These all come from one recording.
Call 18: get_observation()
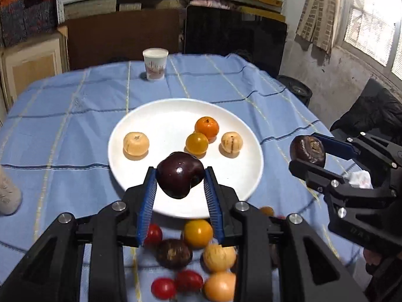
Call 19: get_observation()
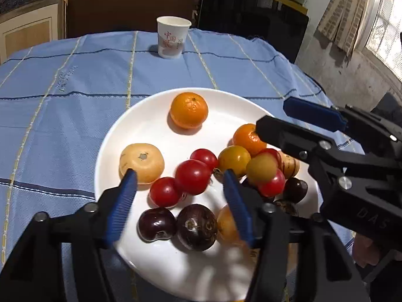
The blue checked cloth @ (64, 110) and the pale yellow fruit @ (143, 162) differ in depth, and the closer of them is the pale yellow fruit.
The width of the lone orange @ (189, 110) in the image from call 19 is 5 centimeters.
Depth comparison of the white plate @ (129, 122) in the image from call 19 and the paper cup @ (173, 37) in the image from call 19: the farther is the paper cup.
